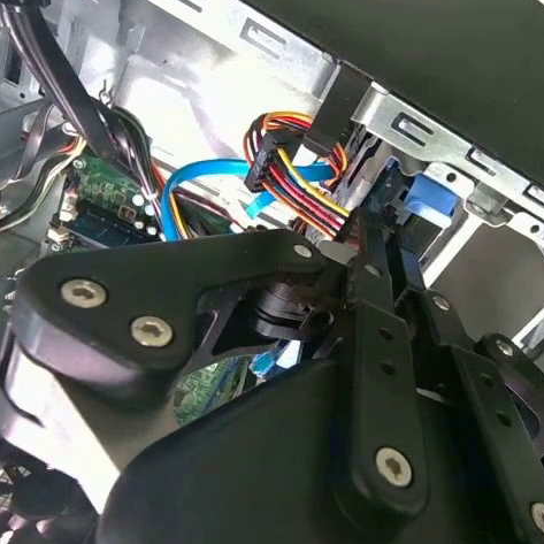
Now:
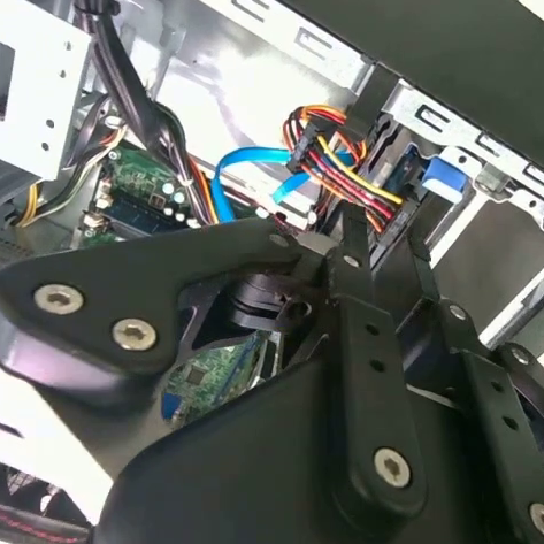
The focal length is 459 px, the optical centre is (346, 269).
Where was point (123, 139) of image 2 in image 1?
[87, 147]
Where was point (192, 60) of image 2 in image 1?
[162, 60]
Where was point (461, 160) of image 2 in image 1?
[450, 178]
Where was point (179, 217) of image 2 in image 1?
[151, 231]
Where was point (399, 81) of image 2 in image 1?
[372, 84]
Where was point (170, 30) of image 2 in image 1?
[129, 26]
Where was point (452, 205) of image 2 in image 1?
[440, 230]
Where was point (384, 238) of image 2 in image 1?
hidden
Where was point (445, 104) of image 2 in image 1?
[428, 112]
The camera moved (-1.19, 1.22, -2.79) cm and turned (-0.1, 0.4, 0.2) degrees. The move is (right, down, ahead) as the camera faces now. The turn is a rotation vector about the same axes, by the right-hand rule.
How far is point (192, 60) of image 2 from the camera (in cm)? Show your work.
In image 1: (162, 60)
Lens distortion: small
Without the rotation = (162, 60) rotated by (0.1, -0.4, -0.2) degrees = (157, 59)
Disparity in x = 157 - 192 = -35 px
Pixels from centre = 157 - 346 = -189 px
Depth = (focal length * move right - pixels from centre * move ahead) / disparity = (459 * (-1.19) - (-189) * (-2.79)) / (-35) = (-546.21 - 527.31) / (-35) = -1073.52 / (-35) = 30.7 cm
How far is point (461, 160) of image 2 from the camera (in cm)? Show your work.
In image 1: (450, 178)
Lens distortion: small
Without the rotation = (450, 178) rotated by (0.1, -0.4, -0.2) degrees = (446, 177)
Disparity in y = 177 - 160 = 17 px
Pixels from centre = 177 - 269 = -92 px
Depth = (focal length * move down - pixels from centre * move ahead) / disparity = (459 * 1.22 - (-92) * (-2.79)) / 17 = (559.98 - 256.68) / 17 = 303.3 / 17 = 17.8 cm
